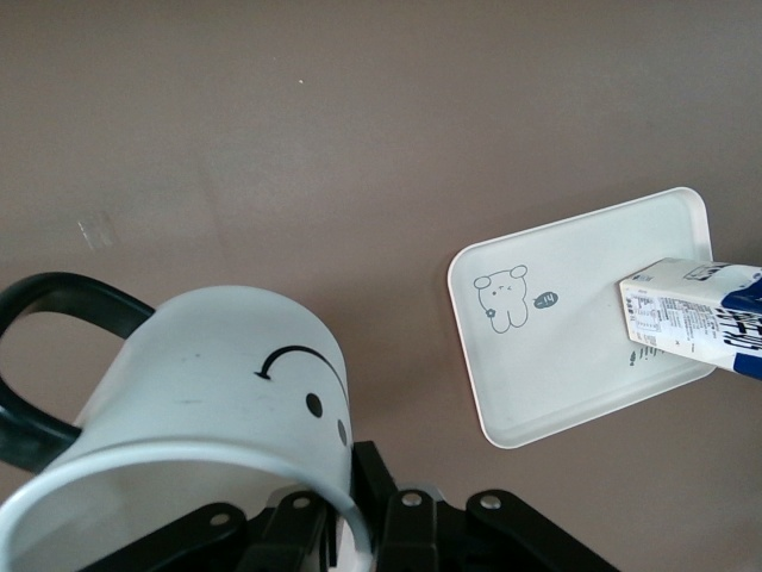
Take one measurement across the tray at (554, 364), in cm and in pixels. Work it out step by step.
Actual span ~ 21.9 cm
Edge pixels: (565, 220), (619, 409)
Apparent span = sqrt((619 - 565)**2 + (409 - 220)**2) = 197 px
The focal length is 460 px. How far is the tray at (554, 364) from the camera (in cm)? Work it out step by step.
Distance from the camera = focal length * actual span / apparent span = 460 * 21.9 / 197 = 51.1 cm
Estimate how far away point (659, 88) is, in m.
0.484
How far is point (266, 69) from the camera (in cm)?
40.2
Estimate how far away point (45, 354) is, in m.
0.390
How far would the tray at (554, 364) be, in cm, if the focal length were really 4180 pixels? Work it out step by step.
Distance from the camera = focal length * actual span / apparent span = 4180 * 21.9 / 197 = 464.7 cm
